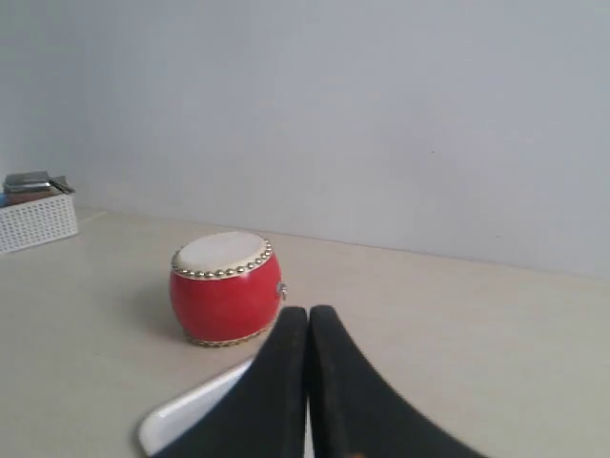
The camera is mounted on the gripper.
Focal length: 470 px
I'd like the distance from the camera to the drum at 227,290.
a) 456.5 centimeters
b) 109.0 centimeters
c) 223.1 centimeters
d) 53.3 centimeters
d) 53.3 centimeters
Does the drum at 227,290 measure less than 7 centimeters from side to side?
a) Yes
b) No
b) No
